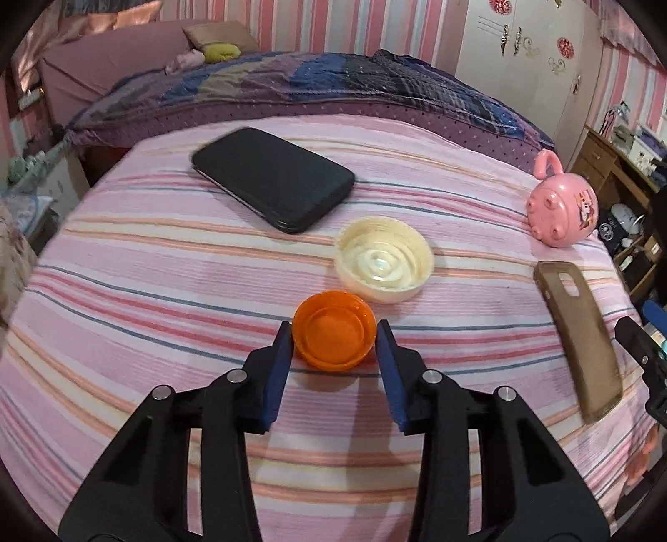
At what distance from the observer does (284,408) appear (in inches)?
4.08

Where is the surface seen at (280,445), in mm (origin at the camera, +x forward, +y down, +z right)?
(92, 79, -23)

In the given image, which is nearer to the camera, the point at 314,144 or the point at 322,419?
the point at 322,419

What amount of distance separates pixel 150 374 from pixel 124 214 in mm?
155

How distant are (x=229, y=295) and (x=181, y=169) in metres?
0.165

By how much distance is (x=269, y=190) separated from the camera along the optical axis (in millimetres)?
185

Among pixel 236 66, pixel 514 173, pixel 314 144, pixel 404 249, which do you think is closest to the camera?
pixel 404 249

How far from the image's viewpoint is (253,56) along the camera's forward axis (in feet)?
3.749

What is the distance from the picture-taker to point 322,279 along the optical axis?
153mm

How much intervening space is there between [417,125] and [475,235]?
594 millimetres

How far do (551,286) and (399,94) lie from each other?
65.8cm

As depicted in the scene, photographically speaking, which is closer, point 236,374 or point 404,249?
point 236,374

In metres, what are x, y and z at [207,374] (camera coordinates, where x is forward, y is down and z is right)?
(0.108, 0.054, -0.062)

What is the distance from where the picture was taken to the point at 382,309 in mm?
143

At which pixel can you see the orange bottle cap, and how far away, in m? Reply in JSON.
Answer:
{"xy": [334, 330], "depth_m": 0.122}

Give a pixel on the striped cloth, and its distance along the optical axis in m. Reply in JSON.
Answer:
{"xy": [167, 292], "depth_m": 0.134}

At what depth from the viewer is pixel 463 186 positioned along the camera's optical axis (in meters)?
0.228

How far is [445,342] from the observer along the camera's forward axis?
132 mm

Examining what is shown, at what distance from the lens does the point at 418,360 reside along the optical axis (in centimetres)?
8.5
